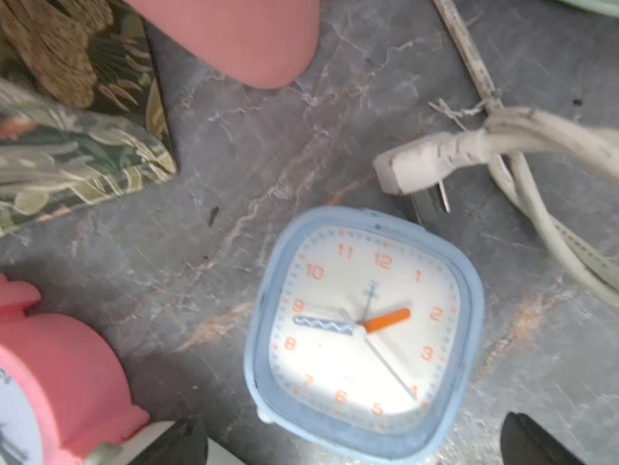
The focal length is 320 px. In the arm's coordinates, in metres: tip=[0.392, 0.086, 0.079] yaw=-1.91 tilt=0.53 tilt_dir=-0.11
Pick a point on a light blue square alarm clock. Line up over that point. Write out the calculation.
Light blue square alarm clock: pixel (365, 335)
Where the gripper would land: (367, 382)
Error right in the picture: about 0.000 m
Error up in the picture: about 0.018 m
Picture right, in the arm's axes = (cos(yaw), sin(yaw)) = (cos(-1.91), sin(-1.91)) = (-0.333, -0.943)
Picture up, in the arm's axes = (-sin(yaw), cos(yaw)) = (0.943, -0.333)
Move = error right * picture right + error up * picture up = 0.000 * (-0.333, -0.943) + 0.018 * (0.943, -0.333) = (0.017, -0.006) m
New position = tip + move = (0.392, 0.086) + (0.017, -0.006) = (0.409, 0.080) m
Distance to move = sqrt(0.017^2 + (-0.006)^2) = 0.018 m
Lined up before moving (within 0.02 m)? 0.018 < 0.02, so yes
